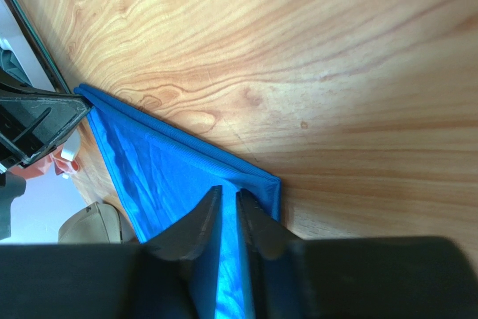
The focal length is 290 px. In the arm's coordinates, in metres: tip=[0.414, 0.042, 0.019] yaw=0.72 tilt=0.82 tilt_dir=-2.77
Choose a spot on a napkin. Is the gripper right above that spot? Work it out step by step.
Napkin: at (152, 166)
Spot straight below the gripper: (232, 191)
Offset right in the image ~ -0.095 m
Offset up in the image ~ -0.037 m (measured parallel to the ground, though from here the point appears above the landing spot)
Image right, in the arm's axes = (cos(yaw), sin(yaw)) = (cos(0.72), sin(0.72)) = (0.752, 0.659)
Image up, in the arm's axes = (-sin(yaw), cos(yaw)) = (-0.659, 0.752)
Move = offset right * image right + offset up * image up = -0.095 * (0.752, 0.659) + (-0.037) * (-0.659, 0.752) = (-0.047, -0.090) m
Goal = tip + move = (0.414, 0.042) + (-0.047, -0.090) = (0.367, -0.048) m
Length of the move = sqrt((-0.047)**2 + (-0.090)**2) = 0.102 m
Lined up (within 0.02 m)? 0.102 >= 0.02, so no
